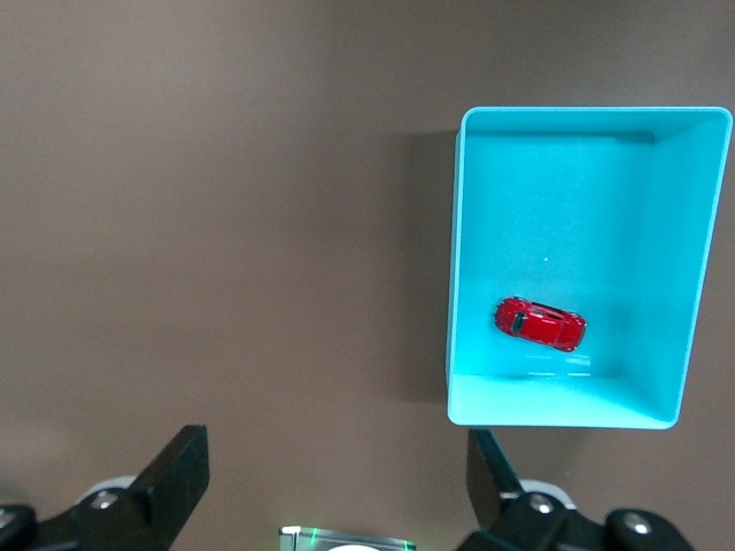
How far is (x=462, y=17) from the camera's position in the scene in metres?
0.47

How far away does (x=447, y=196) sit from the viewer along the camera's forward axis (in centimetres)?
51.3

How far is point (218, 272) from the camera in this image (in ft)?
1.79

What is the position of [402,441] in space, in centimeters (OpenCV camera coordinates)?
(4.2, 21.6, 58.2)

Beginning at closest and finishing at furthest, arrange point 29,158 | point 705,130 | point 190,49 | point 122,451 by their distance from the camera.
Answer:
1. point 705,130
2. point 190,49
3. point 29,158
4. point 122,451

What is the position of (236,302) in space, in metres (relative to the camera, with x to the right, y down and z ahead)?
(-0.167, 0.031, 0.552)

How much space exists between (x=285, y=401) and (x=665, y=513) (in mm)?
526

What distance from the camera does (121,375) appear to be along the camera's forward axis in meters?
0.58

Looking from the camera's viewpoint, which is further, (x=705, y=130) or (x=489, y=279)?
(x=489, y=279)

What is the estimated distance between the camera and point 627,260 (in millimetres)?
520

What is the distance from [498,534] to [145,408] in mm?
608

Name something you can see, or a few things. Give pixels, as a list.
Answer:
- blue box [459,264]

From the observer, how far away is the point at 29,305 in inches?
22.30

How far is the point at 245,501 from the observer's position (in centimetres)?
61.4

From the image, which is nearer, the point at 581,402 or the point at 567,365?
the point at 581,402

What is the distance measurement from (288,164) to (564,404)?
1.348ft

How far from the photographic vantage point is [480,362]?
1.821ft

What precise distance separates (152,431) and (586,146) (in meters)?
0.65
